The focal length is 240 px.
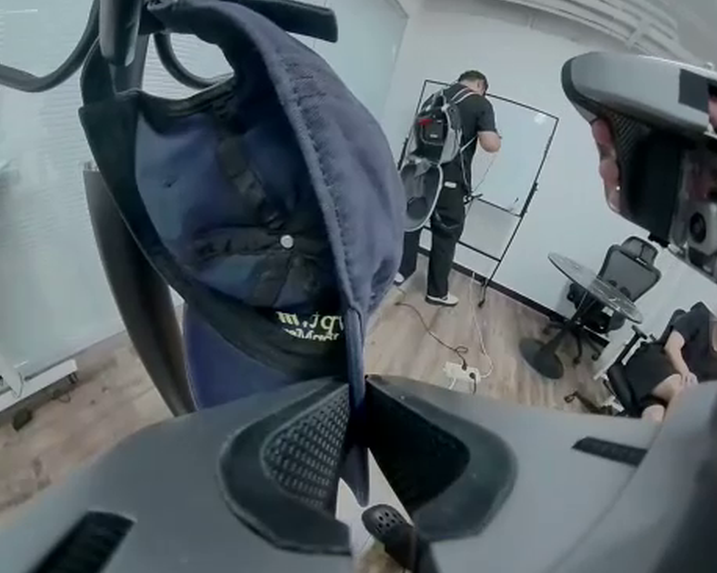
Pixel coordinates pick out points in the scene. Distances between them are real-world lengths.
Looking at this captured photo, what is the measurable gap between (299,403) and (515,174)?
2.103 m

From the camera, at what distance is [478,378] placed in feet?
4.161

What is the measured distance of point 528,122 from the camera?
4.325 feet

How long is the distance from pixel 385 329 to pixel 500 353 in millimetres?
823

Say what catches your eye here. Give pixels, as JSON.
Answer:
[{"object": "cap", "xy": [254, 204]}]

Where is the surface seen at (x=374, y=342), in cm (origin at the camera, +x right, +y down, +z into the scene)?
(9.3, 32.1, 135.0)

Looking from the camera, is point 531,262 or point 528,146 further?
point 531,262

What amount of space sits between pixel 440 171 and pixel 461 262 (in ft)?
3.163

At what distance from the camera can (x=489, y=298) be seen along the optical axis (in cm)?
193.8

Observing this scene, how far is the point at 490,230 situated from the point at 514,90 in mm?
1227

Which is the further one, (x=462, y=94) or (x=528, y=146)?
(x=528, y=146)

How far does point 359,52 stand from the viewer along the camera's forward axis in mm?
1219

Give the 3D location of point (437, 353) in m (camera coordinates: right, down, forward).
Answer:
(0.475, 0.409, 1.381)

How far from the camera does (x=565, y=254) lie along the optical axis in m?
1.635

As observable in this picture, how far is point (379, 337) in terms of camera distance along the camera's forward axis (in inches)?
54.50

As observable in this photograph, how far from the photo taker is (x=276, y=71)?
74 millimetres

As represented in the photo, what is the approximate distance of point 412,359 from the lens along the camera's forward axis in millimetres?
1308

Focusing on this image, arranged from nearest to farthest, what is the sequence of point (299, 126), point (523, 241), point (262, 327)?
point (299, 126), point (262, 327), point (523, 241)
